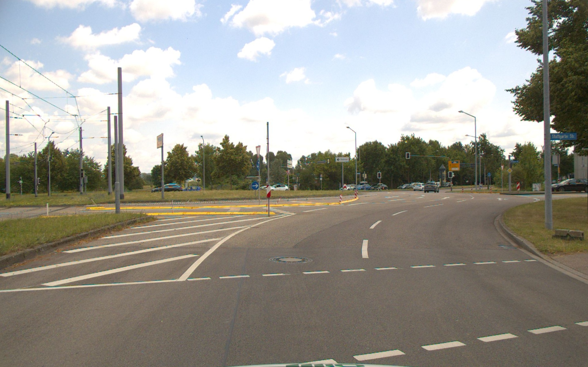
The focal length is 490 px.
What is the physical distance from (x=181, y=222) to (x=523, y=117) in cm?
1486

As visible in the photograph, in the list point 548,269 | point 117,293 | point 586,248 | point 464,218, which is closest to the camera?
point 117,293

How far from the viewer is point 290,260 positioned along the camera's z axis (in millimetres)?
9406

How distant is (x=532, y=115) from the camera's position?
66.5 ft

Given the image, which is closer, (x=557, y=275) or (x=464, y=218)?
(x=557, y=275)

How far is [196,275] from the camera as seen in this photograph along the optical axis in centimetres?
786

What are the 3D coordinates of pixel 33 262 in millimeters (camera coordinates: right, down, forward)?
(-4823, 1422, 8985)

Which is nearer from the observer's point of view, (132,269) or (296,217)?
(132,269)

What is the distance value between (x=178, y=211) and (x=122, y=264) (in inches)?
577

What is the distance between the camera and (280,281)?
7470 millimetres

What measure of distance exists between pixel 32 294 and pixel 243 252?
4.43 m

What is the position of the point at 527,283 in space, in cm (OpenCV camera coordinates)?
(353, 152, 764)

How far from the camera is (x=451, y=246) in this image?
1180cm

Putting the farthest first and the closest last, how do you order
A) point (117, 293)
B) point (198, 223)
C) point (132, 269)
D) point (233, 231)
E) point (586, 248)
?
point (198, 223), point (233, 231), point (586, 248), point (132, 269), point (117, 293)

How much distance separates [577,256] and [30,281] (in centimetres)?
1014

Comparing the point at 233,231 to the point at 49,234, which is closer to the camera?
the point at 49,234

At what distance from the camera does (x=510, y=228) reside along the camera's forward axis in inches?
590

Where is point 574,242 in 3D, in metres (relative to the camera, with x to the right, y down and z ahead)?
(6.51, 1.39, 11.66)

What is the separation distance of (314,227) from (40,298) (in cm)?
1041

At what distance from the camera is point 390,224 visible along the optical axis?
17.3 metres

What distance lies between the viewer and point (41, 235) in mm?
11415

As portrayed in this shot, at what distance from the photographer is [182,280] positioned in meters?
7.44

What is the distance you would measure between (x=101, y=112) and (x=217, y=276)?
46470mm
